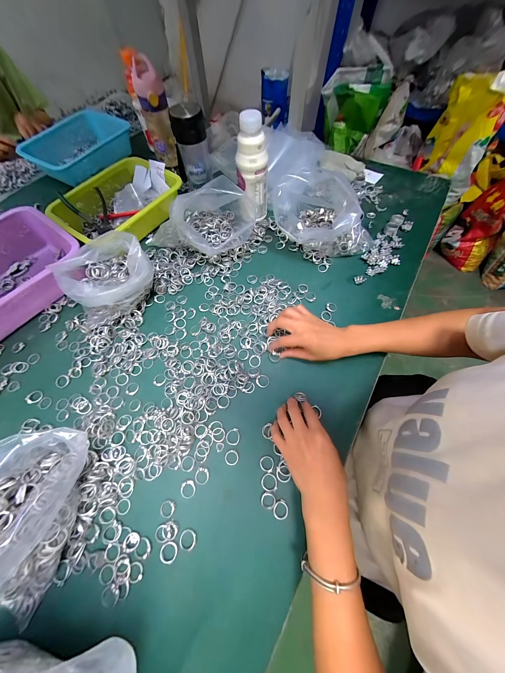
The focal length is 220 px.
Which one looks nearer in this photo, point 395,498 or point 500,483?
point 500,483

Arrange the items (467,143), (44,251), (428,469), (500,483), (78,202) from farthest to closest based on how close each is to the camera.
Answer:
(467,143) → (78,202) → (44,251) → (428,469) → (500,483)

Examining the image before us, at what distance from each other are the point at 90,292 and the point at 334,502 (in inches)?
18.40

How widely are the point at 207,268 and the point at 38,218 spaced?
0.358m

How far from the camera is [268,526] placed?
295 millimetres

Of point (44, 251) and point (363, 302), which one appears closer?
point (363, 302)

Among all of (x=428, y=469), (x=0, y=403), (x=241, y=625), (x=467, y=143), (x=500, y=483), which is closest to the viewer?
(x=500, y=483)

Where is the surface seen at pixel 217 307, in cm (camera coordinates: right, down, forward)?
(-7.0, -5.9, 43.8)

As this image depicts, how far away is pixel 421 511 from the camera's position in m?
0.174

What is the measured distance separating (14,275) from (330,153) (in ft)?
2.694

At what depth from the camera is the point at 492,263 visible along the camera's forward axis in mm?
1304

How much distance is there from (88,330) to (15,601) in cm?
36.3

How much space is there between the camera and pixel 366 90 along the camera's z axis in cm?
108.6

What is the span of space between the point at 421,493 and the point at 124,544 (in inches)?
14.10

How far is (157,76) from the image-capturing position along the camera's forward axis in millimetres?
519

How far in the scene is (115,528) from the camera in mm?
294

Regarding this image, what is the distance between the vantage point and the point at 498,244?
1.247 meters

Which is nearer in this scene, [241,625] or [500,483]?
[500,483]

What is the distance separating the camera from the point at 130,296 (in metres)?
0.399

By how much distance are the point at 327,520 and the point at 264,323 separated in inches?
11.70

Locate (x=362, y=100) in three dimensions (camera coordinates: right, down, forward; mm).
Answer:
(563, -1211, 1116)

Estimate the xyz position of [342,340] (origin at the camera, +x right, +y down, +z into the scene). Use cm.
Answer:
(14.4, 0.7, 34.9)

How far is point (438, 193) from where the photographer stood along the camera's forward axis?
1.854ft
